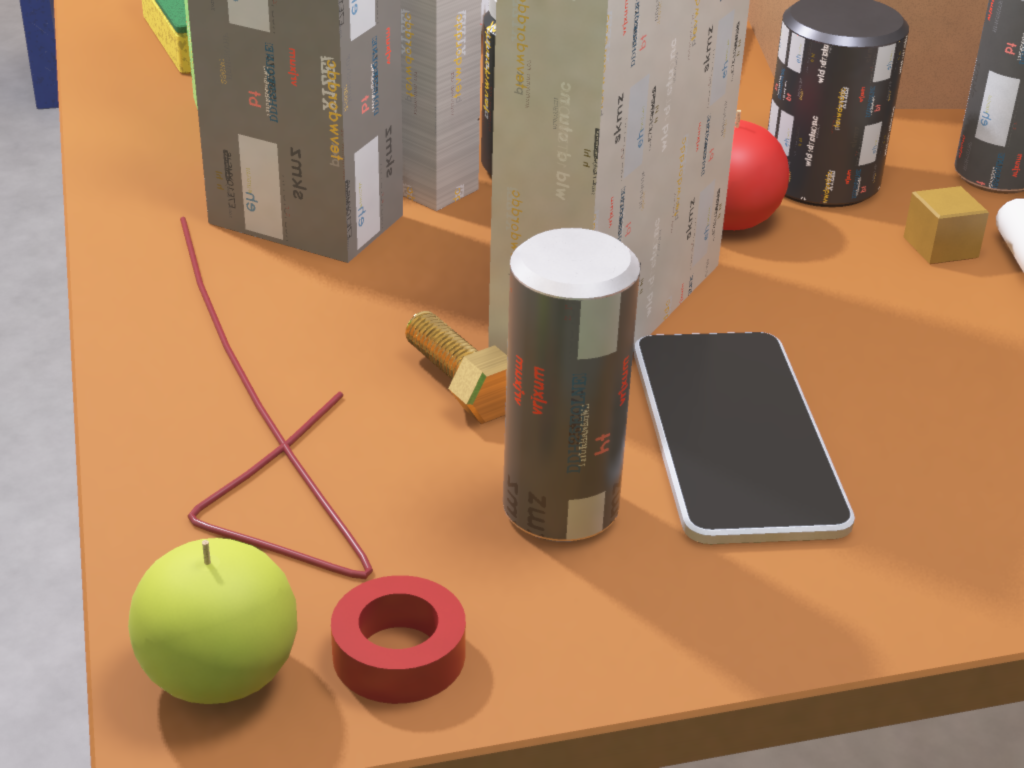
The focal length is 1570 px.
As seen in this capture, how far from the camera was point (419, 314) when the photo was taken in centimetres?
80.4

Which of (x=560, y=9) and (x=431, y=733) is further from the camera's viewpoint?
(x=560, y=9)

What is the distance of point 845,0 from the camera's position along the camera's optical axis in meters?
0.946

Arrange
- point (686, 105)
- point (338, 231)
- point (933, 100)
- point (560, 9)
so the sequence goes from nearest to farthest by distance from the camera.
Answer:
point (560, 9)
point (686, 105)
point (338, 231)
point (933, 100)

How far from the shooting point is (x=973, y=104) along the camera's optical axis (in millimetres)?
966

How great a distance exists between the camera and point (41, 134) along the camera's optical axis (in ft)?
9.959

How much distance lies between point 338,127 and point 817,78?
0.928ft

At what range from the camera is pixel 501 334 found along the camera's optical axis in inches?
31.04

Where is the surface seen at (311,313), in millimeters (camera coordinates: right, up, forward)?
(-108, 38, 847)

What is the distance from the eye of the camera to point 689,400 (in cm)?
77.6

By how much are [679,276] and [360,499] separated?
234 mm

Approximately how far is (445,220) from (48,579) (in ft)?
4.109

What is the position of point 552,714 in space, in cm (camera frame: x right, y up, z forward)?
(1.6, -12.9, 61.4)

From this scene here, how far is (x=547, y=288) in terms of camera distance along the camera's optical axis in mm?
623

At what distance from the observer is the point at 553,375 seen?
0.643 m

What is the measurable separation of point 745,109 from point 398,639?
558mm

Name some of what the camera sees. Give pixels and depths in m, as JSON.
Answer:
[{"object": "cube", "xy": [945, 225], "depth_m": 0.894}, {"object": "phone", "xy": [739, 440], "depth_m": 0.750}]

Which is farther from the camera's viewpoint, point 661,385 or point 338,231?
point 338,231
